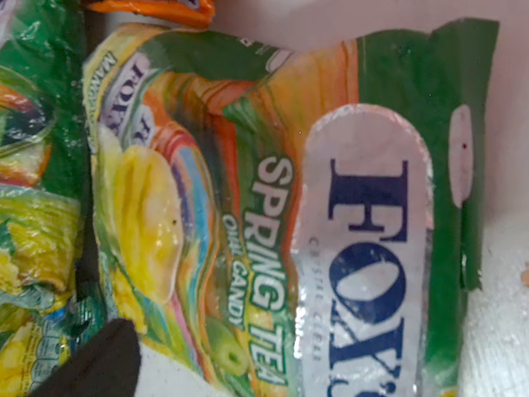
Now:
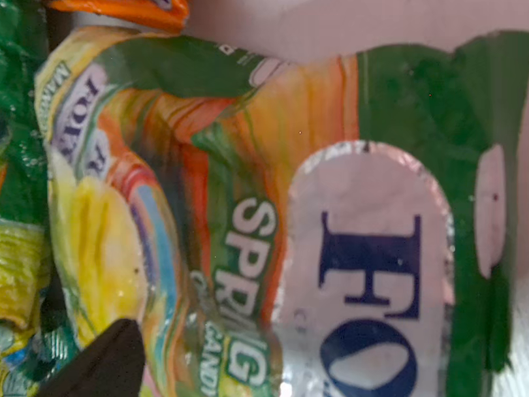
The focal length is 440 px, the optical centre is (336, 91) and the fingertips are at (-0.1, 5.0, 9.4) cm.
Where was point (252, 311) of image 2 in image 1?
[274, 243]
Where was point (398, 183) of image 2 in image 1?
[389, 135]
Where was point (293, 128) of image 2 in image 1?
[307, 97]
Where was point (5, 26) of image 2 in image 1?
[54, 24]
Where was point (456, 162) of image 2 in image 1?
[434, 119]
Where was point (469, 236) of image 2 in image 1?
[445, 176]
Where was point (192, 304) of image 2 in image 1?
[223, 246]
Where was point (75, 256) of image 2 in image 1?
[118, 216]
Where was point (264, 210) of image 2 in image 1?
[283, 165]
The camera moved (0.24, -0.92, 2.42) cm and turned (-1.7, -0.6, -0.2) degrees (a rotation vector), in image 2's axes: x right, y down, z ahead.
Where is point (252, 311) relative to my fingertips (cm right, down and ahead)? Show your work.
Same point in image 1: (274, 243)
Lens distortion: small
Corrected for the turn = (274, 243) rotated by (1.7, 0.6, 0.2) degrees = (279, 228)
Parallax in y = 228 - 311 = -83 px
Pixels from centre = 228 - 91 = 137 px
Depth = (focal length * move down - pixels from centre * move ahead) / parallax = (440 * (-0.92) - 137 * 2.42) / (-83) = (-404.8 - 331.54) / (-83) = -736.34 / (-83) = 8.9 cm
Right of the camera ≈ -1.7 cm
Down from the camera ≈ 4.2 cm
Offset = (right, down, depth) - fingertips = (-1.7, 4.2, 8.9) - (-0.1, 5.0, 9.4) = (-1.6, -0.8, -0.5) cm
Between the fingers? maybe
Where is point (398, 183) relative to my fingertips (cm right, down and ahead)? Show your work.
Same point in image 1: (389, 135)
Lens distortion: small
Corrected for the turn = (389, 135) rotated by (1.7, 0.6, 0.2) degrees = (393, 122)
Parallax in y = 122 - 183 = -61 px
Pixels from centre = 122 - 91 = 31 px
Depth = (focal length * move down - pixels from centre * move ahead) / parallax = (440 * (-0.92) - 31 * 2.42) / (-61) = (-404.8 - 75.02) / (-61) = -479.82 / (-61) = 7.9 cm
Right of the camera = (x - centre x) * depth / focal length = (398 - 336) * 7.9 / 440 = 1.1 cm
Down from the camera = (y - centre y) * depth / focal length = (183 - 91) * 7.9 / 440 = 1.7 cm
Offset = (right, down, depth) - fingertips = (1.1, 1.7, 7.9) - (-0.1, 5.0, 9.4) = (1.2, -3.3, -1.5) cm
Between the fingers? no
